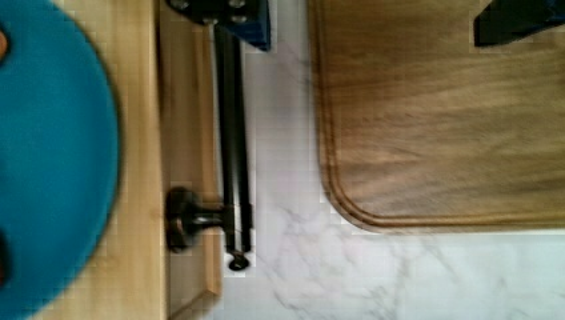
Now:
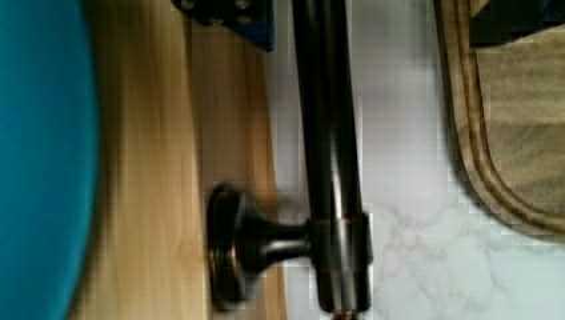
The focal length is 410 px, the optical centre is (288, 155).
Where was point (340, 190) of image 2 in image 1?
[237, 190]
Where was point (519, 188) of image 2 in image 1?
[355, 200]
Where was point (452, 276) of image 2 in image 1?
[321, 253]
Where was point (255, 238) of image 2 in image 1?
[191, 214]
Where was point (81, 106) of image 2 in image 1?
[113, 148]
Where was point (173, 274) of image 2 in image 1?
[147, 223]
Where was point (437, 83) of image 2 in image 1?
[316, 136]
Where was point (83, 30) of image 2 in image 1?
[116, 117]
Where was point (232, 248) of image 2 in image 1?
[179, 219]
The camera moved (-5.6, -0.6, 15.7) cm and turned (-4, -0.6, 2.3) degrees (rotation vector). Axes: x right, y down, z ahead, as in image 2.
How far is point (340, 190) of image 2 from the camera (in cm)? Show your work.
In image 1: (237, 190)
Lens distortion: small
Corrected for the turn = (237, 190) rotated by (4, 0.6, -2.3) degrees = (242, 163)
Shift in x = 242 - 340 = -98 px
Pixels from centre = 242 - 288 = -46 px
Depth = (focal length × move right - pixels from centre × move ahead) / shift = (410 × (-5.6) - (-46) × 15.7) / (-98) = (-2296 - (-722.2)) / (-98) = -1573.8 / (-98) = 16.1 cm
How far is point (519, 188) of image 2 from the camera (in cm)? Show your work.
In image 1: (355, 200)
Lens distortion: small
Corrected for the turn = (355, 200) rotated by (4, 0.6, -2.3) degrees = (360, 168)
Shift in x = 360 - 519 = -159 px
Pixels from centre = 360 - 288 = 72 px
Depth = (focal length × move right - pixels from centre × move ahead) / shift = (410 × (-5.6) - 72 × 15.7) / (-159) = (-2296 - 1130.4) / (-159) = -3426.4 / (-159) = 21.5 cm
